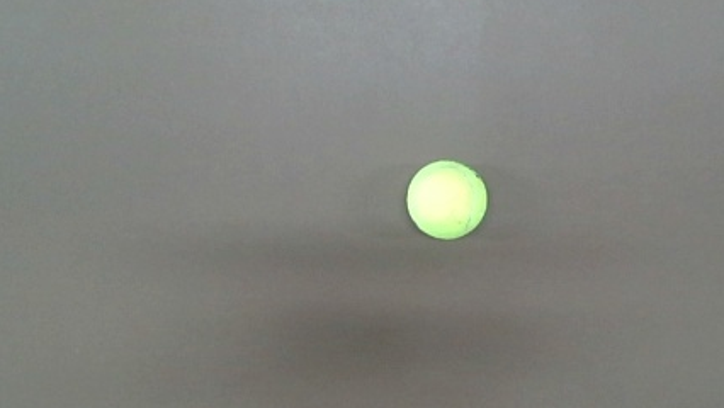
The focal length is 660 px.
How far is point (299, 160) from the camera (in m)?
0.570
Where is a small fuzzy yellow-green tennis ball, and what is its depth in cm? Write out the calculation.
Pixel: (447, 194)
Edges: (419, 172), (474, 227)
Size in pixels = sqrt((474 - 419)^2 + (227 - 172)^2) = 78 px
Physical size ≈ 6.4 cm
Distance = focal length * physical size / size in pixels = 660 * 6.4 / 78 = 54.2 cm
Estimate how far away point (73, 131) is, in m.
0.566
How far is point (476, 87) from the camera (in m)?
0.563
